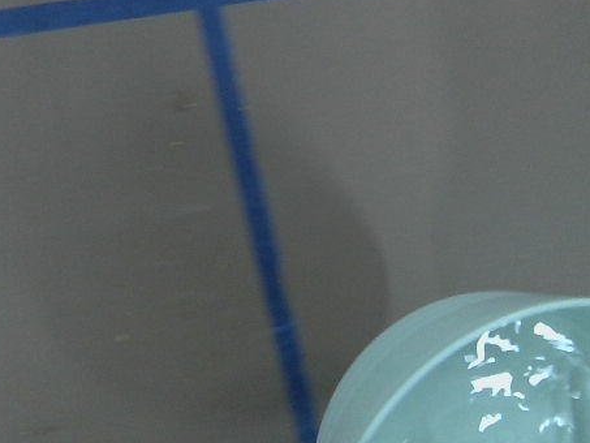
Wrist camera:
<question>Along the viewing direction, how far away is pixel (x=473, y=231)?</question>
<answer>25.8 centimeters</answer>
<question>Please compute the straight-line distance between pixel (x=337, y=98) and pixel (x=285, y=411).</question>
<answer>13.2 centimeters</answer>
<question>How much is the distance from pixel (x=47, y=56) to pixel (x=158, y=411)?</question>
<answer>14.8 centimeters</answer>
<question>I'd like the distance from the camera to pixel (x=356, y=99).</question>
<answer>24.1 centimeters</answer>
